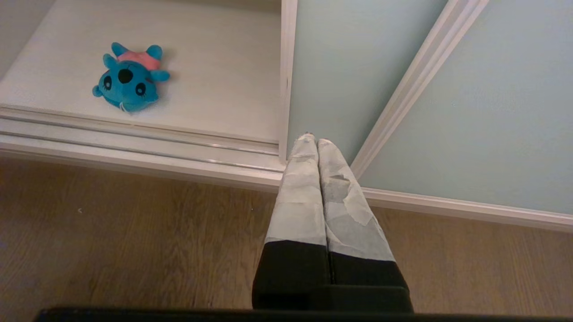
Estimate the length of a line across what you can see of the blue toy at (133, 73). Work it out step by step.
True span ≈ 14.7 cm
Opposite edges: (122, 110), (141, 52)
Apparent span = sqrt((141 - 122)^2 + (110 - 52)^2) = 61 px
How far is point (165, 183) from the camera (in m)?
0.701
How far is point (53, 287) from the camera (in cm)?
60.0
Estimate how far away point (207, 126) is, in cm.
68.1
